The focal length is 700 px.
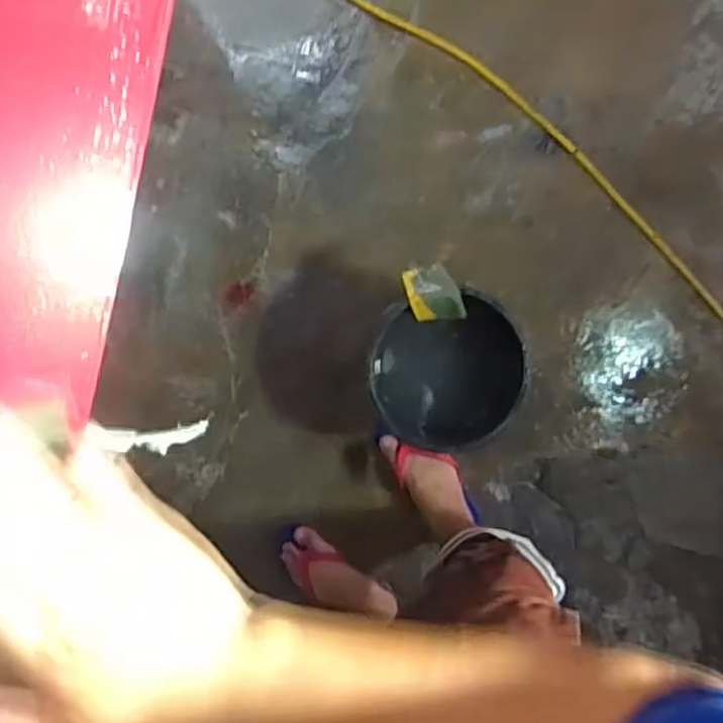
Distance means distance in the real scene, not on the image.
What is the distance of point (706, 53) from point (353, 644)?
134.2cm

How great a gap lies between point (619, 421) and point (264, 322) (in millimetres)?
713

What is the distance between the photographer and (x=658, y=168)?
1.327m

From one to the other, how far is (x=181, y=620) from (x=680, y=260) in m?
1.227

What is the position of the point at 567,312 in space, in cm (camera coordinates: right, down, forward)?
(39.3, -9.3, 134.0)

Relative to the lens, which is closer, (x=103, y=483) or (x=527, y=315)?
(x=103, y=483)

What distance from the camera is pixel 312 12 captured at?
4.335ft

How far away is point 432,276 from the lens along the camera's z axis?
1129 mm

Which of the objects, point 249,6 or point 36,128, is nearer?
point 36,128

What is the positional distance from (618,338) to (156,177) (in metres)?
0.939

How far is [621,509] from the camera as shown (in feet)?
4.295

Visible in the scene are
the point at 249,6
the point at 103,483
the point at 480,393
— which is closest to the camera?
the point at 103,483

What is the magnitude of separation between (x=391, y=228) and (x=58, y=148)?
1077 mm

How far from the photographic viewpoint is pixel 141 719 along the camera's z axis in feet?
1.039

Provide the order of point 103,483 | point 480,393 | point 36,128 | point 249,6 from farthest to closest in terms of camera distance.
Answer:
1. point 249,6
2. point 480,393
3. point 103,483
4. point 36,128

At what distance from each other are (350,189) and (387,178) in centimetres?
7.2

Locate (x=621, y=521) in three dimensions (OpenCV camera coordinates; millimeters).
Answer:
(485, 298, 1311)

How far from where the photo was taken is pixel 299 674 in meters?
0.340

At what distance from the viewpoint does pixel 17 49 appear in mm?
269

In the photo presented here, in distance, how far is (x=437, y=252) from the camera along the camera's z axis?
1.338 metres

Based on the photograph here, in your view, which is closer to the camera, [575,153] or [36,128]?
[36,128]

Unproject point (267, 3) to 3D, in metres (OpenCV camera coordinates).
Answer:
(-0.178, -0.674, 1.324)

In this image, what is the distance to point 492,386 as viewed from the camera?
3.826 ft
